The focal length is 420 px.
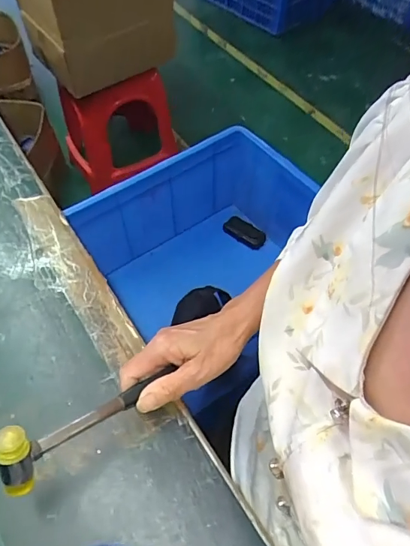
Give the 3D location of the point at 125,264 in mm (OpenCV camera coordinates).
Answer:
(-181, -20, 954)

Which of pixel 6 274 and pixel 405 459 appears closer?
pixel 405 459

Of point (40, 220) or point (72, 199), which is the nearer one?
point (40, 220)

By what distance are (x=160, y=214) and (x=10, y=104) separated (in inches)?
32.59

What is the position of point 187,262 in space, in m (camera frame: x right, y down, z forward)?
(-0.042, -0.026, 1.001)

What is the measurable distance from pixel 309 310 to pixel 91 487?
10.27 inches

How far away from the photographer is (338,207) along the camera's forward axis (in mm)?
306

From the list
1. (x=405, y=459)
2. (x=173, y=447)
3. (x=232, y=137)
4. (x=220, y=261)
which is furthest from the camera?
(x=220, y=261)

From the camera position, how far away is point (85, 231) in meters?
0.834

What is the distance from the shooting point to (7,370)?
45.0 cm

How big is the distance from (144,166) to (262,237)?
67.8 centimetres

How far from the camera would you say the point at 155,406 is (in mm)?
388

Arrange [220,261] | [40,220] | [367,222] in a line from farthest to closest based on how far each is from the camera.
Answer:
[220,261], [40,220], [367,222]

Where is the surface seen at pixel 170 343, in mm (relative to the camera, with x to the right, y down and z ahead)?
(-32, 67, 399)

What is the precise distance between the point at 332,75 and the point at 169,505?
2.228 m

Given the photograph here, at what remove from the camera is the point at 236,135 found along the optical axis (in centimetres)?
91.4

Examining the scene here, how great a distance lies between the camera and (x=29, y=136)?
1.544 meters

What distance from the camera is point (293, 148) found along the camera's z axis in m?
1.736

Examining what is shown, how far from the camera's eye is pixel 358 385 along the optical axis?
0.252 metres

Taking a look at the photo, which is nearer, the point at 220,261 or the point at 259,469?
the point at 259,469

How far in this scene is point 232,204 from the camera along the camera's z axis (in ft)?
3.426

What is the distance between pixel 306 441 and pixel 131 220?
2.225ft

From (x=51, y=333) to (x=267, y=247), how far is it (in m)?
0.644
